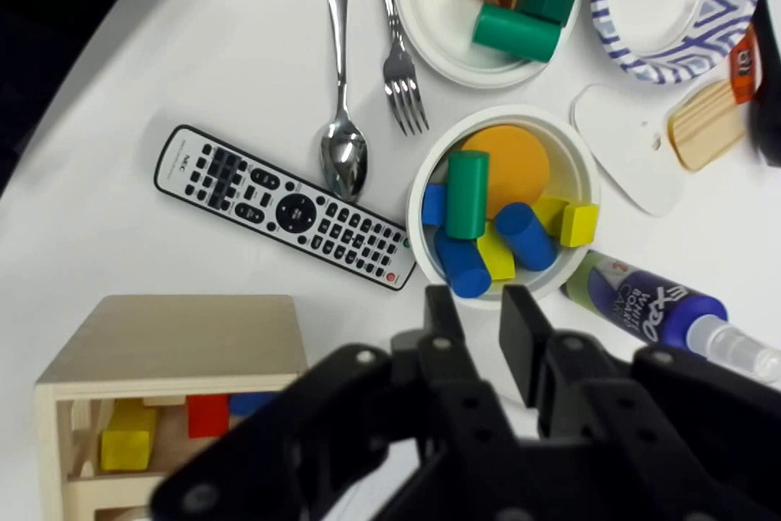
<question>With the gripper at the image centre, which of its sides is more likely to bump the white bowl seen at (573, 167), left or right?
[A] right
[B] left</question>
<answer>A</answer>
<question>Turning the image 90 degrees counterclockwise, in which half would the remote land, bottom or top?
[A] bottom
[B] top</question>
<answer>A</answer>
